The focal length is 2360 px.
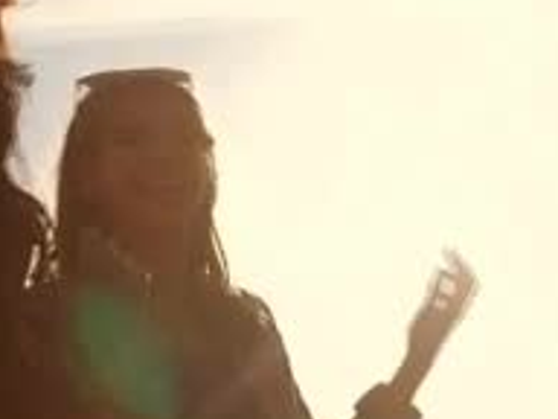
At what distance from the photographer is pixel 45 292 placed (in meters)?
6.01

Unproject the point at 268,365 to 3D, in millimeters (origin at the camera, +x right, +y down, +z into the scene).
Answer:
(-27, 416, 6309)

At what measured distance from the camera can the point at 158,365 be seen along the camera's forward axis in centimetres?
611

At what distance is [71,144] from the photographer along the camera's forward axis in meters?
6.43

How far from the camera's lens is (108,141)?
6.36m

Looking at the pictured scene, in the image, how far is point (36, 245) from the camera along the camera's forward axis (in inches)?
184

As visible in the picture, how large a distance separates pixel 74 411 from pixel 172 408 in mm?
1297

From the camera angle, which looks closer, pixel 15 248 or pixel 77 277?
pixel 15 248

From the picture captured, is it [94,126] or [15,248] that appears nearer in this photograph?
[15,248]

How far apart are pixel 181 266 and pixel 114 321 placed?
398 mm

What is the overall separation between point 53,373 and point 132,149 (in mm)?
1690

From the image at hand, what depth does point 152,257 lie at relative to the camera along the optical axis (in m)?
6.36

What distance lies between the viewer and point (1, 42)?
4869 millimetres

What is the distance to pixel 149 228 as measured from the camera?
634 centimetres

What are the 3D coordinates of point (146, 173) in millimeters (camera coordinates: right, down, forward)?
(-354, -97, 6312)

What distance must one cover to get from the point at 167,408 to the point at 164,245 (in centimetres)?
50

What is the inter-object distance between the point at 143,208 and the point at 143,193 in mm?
39

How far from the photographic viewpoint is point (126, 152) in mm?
6332

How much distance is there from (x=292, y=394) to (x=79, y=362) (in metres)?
0.77

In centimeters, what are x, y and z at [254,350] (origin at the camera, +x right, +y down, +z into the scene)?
(-7, 38, 633)
